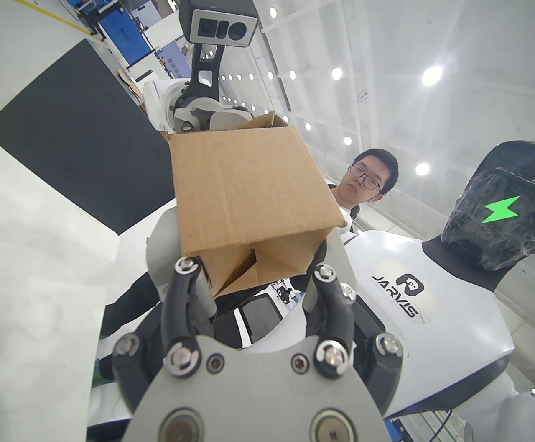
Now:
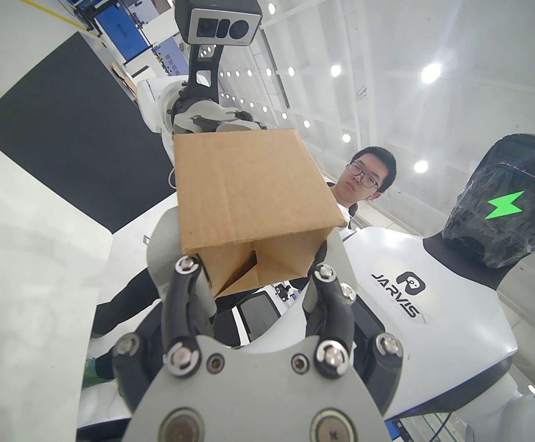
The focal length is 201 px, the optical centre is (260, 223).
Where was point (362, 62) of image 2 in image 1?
[363, 65]
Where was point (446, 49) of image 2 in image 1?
[447, 52]
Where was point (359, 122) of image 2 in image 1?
[360, 124]
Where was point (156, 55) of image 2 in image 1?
[159, 58]
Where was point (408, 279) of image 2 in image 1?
[407, 281]
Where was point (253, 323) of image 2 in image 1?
[255, 326]
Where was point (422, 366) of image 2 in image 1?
[421, 365]
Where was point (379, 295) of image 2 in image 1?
[379, 296]
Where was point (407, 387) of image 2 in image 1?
[406, 385]
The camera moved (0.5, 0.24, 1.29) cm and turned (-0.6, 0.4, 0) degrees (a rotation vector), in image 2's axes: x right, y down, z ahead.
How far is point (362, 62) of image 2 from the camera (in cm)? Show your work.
Same point in image 1: (363, 65)
Lens distortion: too large to triangulate
Estimated depth: about 332.1 cm
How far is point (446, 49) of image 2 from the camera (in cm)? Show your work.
Same point in image 1: (447, 52)
Lens distortion: too large to triangulate
Estimated depth: about 224.6 cm
